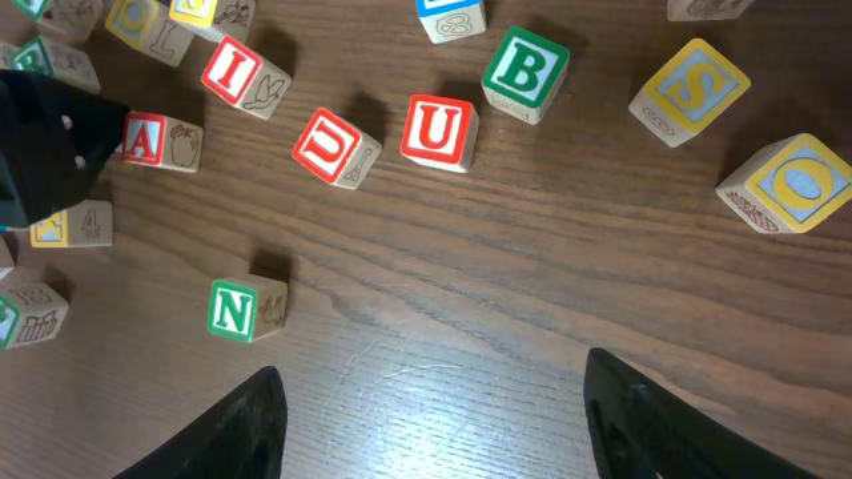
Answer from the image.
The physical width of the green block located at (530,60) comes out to 2.9 cm.
